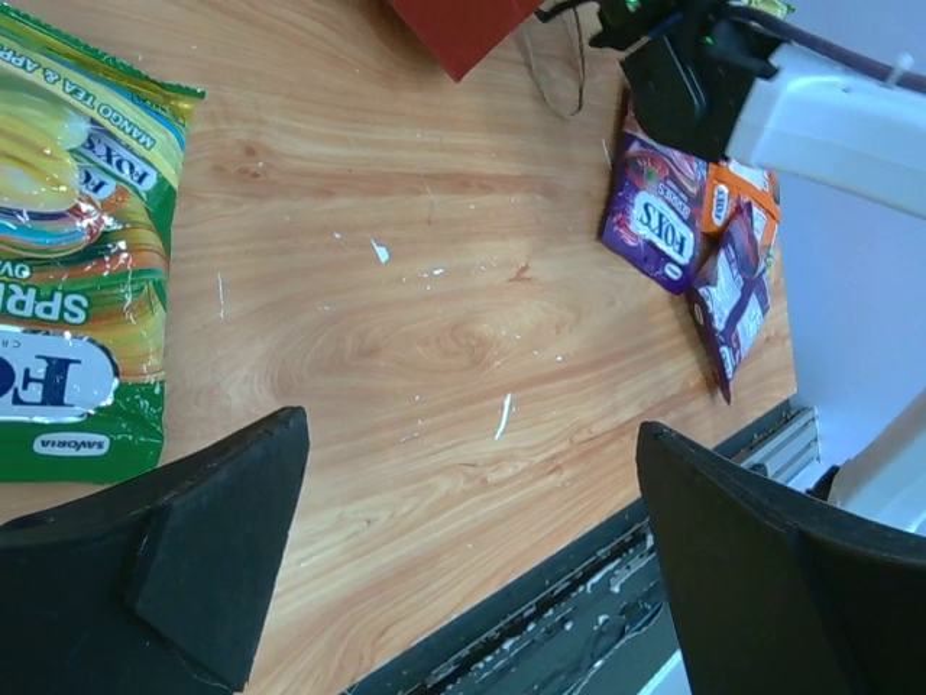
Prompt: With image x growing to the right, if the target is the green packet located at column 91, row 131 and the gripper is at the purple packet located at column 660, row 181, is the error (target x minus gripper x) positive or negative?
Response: negative

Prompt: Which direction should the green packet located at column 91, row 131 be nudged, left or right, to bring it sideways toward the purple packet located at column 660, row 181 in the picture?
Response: right

